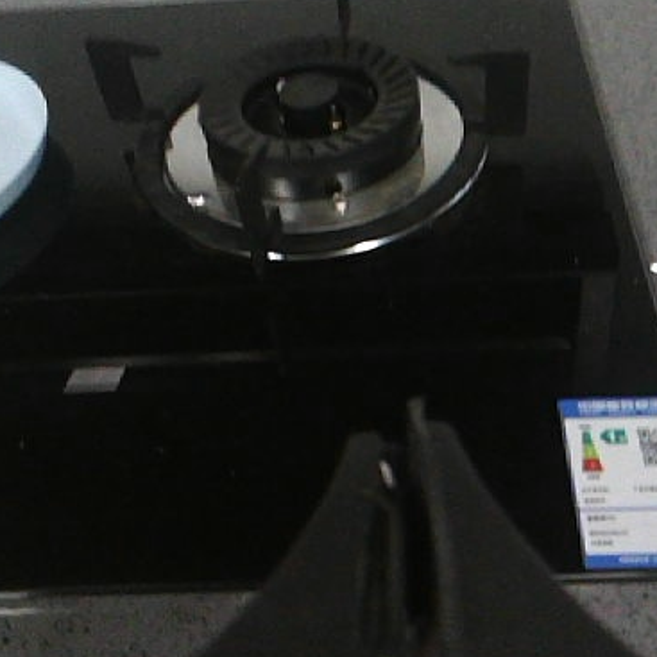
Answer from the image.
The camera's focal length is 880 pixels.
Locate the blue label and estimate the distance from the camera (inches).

(643, 480), 12 in

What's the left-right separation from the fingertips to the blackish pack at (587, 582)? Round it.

not in this picture

